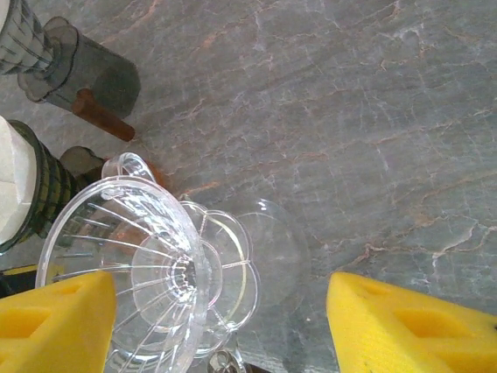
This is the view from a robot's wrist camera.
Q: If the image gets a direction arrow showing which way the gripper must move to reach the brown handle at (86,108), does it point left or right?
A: Left.
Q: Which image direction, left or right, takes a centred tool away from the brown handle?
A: Right.
